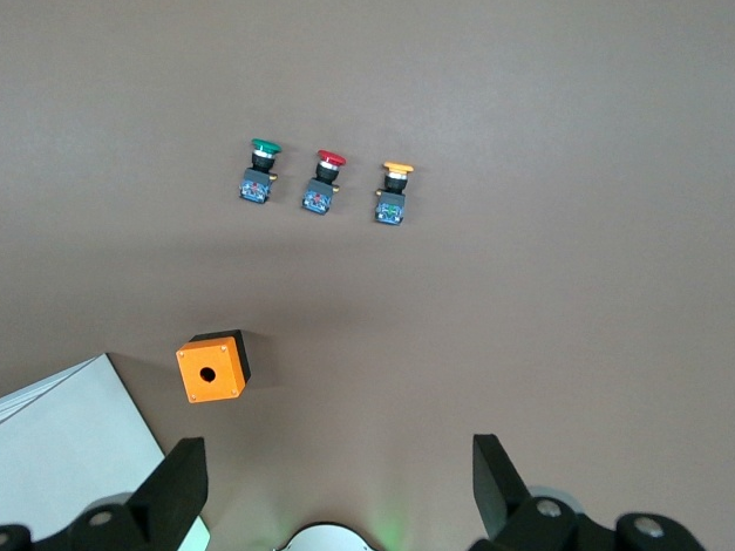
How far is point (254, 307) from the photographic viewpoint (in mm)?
652

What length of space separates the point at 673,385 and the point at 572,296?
0.691ft

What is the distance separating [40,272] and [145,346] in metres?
0.180

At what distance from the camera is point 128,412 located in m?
0.665

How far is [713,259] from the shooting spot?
24.21 inches

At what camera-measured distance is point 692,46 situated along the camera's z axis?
0.558 meters

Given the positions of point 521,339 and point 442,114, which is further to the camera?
point 521,339

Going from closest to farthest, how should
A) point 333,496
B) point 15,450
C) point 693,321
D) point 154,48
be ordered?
point 15,450
point 154,48
point 693,321
point 333,496

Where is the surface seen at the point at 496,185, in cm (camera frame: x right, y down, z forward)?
(17.2, -11.9, 60.3)

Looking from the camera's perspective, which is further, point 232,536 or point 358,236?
point 232,536

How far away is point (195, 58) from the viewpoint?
0.580 m

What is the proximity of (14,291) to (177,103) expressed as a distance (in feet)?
1.201

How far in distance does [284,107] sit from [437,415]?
0.488m

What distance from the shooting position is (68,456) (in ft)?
1.736

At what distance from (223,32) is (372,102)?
207 millimetres

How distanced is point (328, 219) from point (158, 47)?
1.008 ft

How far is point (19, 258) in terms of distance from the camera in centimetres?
64.3

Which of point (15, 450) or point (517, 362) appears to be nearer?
point (15, 450)

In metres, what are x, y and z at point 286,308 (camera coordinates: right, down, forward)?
(-0.116, 0.048, 0.651)

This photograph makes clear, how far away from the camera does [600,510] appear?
0.708 metres

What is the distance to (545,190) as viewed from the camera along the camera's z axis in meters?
0.603

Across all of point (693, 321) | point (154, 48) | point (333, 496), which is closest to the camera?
point (154, 48)

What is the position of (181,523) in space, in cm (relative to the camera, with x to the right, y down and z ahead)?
(-5.4, 7.2, 13.0)
